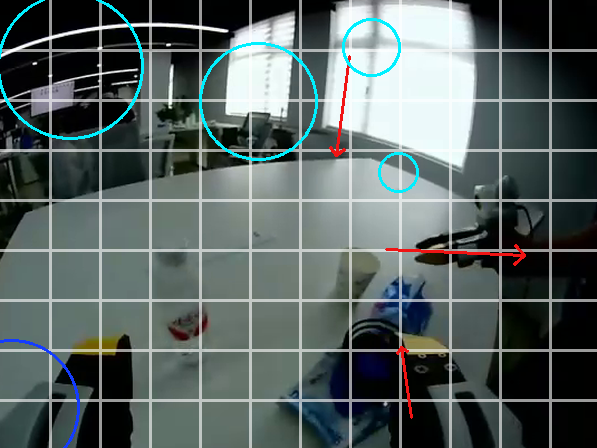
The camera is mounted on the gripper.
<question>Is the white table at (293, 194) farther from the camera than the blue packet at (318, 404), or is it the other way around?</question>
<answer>The white table</answer>
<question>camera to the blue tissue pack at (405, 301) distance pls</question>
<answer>377 millimetres</answer>
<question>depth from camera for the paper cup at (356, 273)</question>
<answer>371 millimetres</answer>
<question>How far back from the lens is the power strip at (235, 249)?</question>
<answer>495 millimetres</answer>
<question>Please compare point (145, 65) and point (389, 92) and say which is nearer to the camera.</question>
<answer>Point (389, 92)</answer>
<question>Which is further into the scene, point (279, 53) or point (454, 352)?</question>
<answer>Point (279, 53)</answer>
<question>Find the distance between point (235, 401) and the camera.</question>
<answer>223 millimetres</answer>
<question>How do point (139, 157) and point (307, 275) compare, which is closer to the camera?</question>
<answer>Point (307, 275)</answer>
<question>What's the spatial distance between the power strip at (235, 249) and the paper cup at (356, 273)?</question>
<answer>264 millimetres</answer>
